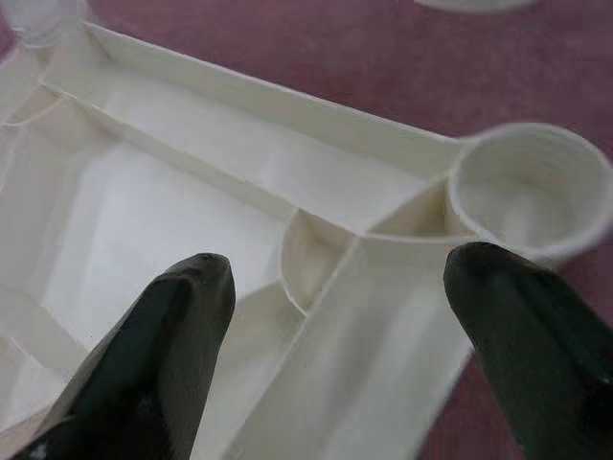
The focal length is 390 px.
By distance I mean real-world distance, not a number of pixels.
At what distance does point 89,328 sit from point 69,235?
65mm

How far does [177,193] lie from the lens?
0.222 metres

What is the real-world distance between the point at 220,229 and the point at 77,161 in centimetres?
12.9

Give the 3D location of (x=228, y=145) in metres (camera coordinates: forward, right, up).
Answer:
(0.224, -0.047, 0.048)

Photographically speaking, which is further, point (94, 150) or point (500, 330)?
point (94, 150)

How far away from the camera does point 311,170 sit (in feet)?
0.663

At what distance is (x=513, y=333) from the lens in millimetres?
71

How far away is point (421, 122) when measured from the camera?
186mm

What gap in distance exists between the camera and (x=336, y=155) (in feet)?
0.669

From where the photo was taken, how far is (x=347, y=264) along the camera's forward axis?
6.01 inches

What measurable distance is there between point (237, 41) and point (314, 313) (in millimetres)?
194

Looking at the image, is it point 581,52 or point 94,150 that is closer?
point 581,52

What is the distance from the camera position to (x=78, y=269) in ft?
0.727

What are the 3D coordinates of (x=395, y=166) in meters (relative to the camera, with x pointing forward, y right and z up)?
(0.189, 0.041, 0.030)

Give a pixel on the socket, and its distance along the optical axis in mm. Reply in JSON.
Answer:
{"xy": [521, 191], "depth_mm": 165}

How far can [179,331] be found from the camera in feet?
0.214

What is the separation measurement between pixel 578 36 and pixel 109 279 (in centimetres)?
26.5

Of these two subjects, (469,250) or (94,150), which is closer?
(469,250)
